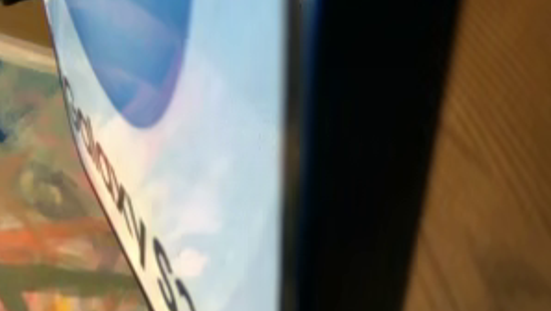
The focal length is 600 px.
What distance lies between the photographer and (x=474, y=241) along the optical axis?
42.9 cm

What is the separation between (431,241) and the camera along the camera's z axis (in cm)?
45.8

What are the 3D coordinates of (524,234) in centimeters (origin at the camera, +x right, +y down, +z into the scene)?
(15.2, 5.0, 40.1)

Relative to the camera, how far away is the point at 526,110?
42.5 centimetres

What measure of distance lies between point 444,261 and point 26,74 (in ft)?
2.020

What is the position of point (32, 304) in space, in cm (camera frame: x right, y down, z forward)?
(-48.0, 29.5, 111.7)

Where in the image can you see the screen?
[182,82]

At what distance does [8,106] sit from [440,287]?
25.65 inches

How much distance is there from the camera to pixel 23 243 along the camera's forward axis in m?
1.006

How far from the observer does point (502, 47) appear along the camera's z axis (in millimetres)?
455

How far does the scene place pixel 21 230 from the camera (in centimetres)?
98.5

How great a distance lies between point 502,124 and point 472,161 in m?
0.031

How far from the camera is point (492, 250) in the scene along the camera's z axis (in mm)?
415

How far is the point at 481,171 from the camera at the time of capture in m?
0.440

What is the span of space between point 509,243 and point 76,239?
805 millimetres
